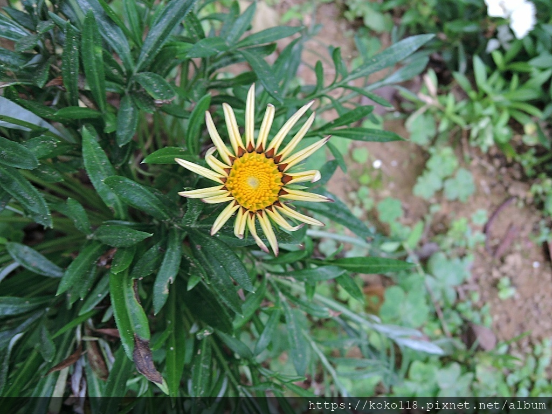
how far away is the yellow flower center at 254,181 from the camera in this shot
[A] 0.248 m [B] 0.136 m
[A] 0.248 m

how far away is the pale yellow petal at 250,117 from the camera in this shot
[A] 0.524 m [B] 0.119 m [C] 0.250 m
[C] 0.250 m

how far away is the point at 13,118 from the camera in this shot
[A] 0.587 m [B] 0.122 m [C] 1.285 m [D] 0.268 m
[D] 0.268 m

how far away is the lance-shaped leaf at 93,60 from the camera in this shot
[A] 0.423 m [B] 0.265 m
[B] 0.265 m

how far away is the point at 12,172 from the camera in this shot
[A] 0.251 m [B] 1.112 m [C] 2.338 m [D] 0.528 m
[A] 0.251 m

how far away is the point at 126,317 from the camera in this shot
[A] 0.120 m [B] 1.190 m [C] 0.259 m [D] 0.555 m
[C] 0.259 m

